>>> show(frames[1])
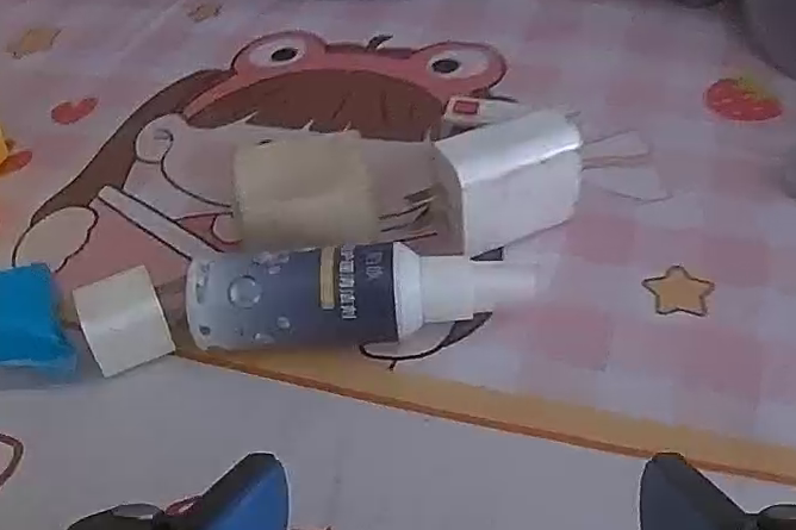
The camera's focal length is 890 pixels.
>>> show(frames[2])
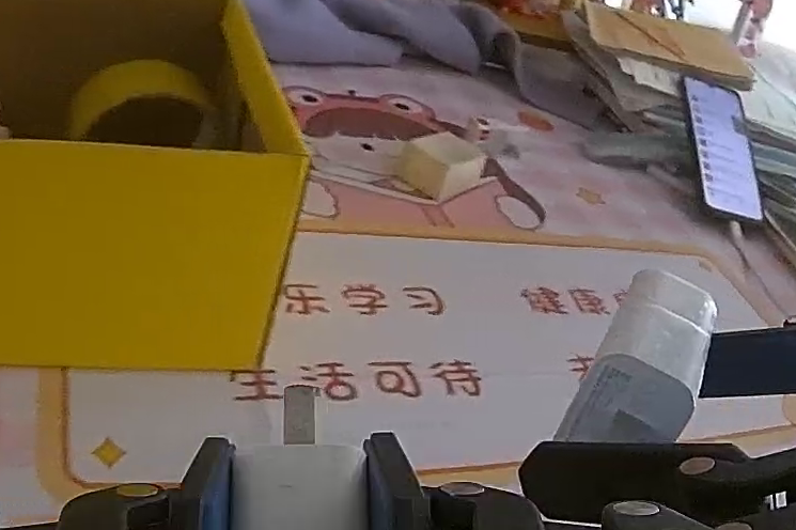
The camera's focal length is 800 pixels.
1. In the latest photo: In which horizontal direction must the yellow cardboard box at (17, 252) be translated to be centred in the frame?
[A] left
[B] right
B
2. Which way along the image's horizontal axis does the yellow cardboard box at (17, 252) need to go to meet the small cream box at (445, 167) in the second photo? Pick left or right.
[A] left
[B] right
B
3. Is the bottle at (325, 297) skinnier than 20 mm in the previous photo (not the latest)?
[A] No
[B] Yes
A
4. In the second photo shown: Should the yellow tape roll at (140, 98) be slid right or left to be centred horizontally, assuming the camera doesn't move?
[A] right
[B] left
A
